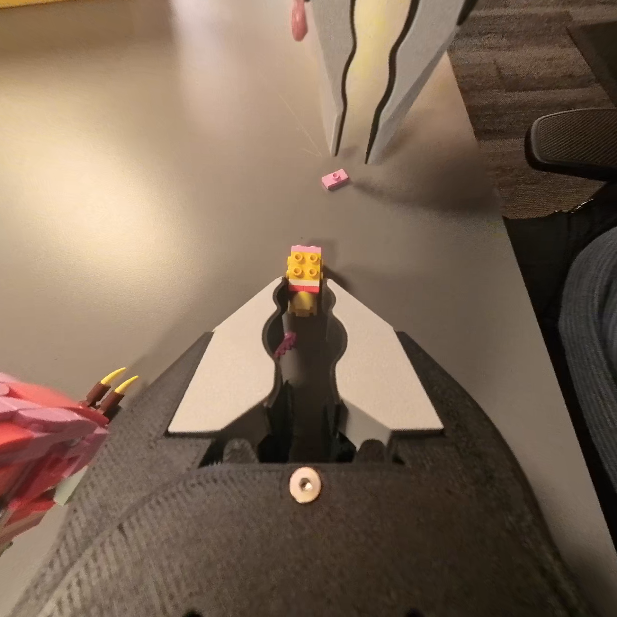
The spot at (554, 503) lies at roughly 12.5 centimeters from the camera.
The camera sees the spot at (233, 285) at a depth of 15.4 centimeters.
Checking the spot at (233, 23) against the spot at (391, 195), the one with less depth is the spot at (391, 195).
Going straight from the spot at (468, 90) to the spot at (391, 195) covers 142.6 centimeters.
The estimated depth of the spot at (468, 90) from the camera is 111.5 centimeters.
